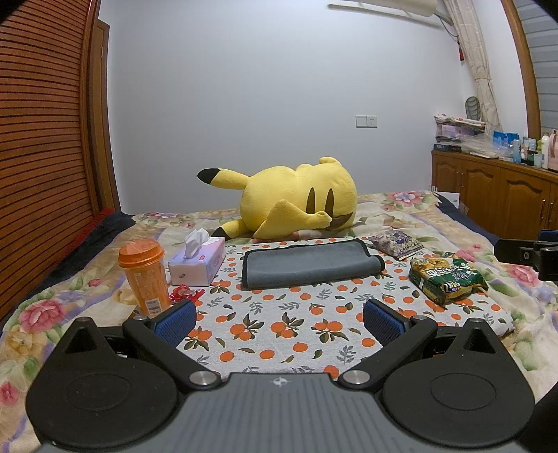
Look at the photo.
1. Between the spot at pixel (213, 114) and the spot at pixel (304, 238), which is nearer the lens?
spot at pixel (304, 238)
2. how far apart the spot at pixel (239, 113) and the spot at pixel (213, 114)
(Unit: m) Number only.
0.18
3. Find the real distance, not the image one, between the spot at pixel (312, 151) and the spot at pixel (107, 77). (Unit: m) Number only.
1.79
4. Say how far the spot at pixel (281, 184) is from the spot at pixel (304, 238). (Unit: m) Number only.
0.18
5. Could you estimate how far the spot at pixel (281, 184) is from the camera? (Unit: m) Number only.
0.79
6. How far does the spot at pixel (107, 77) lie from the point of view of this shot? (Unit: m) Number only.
1.42
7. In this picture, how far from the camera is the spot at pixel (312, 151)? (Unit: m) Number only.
1.78
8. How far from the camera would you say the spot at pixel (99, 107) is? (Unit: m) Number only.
1.39
